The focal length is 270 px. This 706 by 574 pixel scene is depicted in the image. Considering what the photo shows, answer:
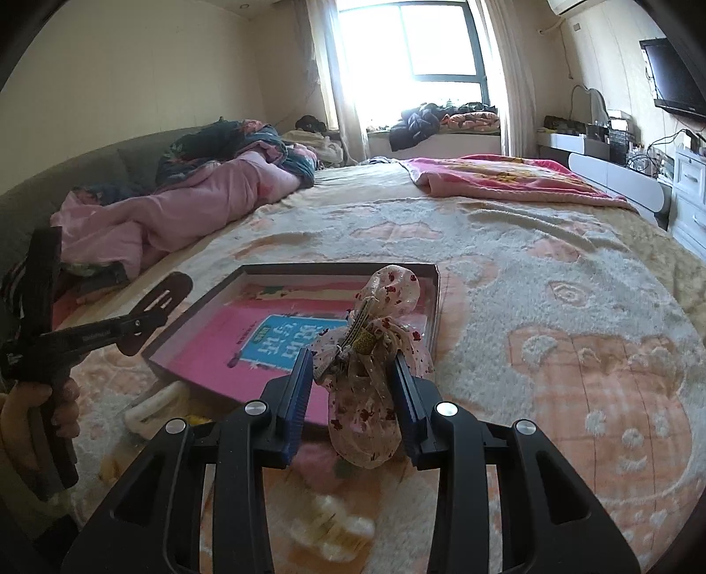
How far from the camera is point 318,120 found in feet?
7.869

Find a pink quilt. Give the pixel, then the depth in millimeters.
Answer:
(185, 208), 699 millimeters

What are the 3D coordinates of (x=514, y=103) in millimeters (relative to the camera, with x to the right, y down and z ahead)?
(1587, -1797, 1776)

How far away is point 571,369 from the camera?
181 mm

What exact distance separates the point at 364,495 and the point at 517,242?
0.456m

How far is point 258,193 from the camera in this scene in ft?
2.953

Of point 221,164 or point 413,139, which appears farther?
point 413,139

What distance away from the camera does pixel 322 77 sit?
204.7cm

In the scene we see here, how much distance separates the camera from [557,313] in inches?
9.67

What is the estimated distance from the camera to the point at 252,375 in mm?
252

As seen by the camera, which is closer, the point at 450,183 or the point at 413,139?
the point at 450,183

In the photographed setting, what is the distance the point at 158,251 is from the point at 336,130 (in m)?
2.195

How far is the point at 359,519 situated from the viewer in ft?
0.354

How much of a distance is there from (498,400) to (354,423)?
13.9cm

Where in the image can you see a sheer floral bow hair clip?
(380, 353)

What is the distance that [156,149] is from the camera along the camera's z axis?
117.8 cm

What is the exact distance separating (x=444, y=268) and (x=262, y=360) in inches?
10.91

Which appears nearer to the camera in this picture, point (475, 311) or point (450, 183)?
point (475, 311)

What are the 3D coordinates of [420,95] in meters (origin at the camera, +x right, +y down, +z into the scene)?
(0.832, -2.288, 2.499)

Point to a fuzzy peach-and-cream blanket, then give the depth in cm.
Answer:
(552, 274), 31.1 cm
